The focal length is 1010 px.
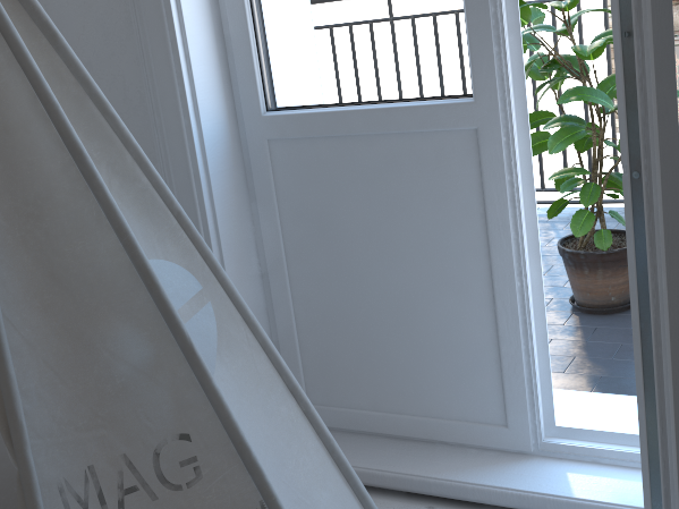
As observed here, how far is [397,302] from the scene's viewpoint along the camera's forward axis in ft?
7.29

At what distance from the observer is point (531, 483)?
6.78 feet

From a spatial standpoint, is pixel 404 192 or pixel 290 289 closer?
pixel 404 192

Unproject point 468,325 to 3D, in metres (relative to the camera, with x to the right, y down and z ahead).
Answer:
(0.27, 0.15, 2.16)

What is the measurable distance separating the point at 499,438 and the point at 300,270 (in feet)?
1.89

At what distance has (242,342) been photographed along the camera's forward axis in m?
1.75

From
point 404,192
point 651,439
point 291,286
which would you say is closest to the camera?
point 651,439

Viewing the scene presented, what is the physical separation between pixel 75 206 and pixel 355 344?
3.19ft

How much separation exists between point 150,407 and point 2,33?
0.59 metres

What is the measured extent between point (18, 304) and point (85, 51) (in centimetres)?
101

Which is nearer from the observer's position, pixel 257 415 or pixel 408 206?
pixel 257 415

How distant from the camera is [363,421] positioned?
236 cm

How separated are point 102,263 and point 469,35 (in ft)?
2.89

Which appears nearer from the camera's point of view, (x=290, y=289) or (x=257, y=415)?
(x=257, y=415)

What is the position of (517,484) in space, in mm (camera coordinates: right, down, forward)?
(359, 466, 2068)

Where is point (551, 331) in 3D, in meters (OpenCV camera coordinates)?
(0.61, 0.22, 2.92)

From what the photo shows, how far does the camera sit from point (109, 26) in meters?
2.21

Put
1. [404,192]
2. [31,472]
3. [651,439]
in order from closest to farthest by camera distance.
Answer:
1. [31,472]
2. [651,439]
3. [404,192]

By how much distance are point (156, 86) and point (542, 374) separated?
3.37 feet

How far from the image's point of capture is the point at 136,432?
147cm

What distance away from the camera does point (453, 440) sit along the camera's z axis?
2.26m

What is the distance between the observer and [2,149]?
4.80 ft

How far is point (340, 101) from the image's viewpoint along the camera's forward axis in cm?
215
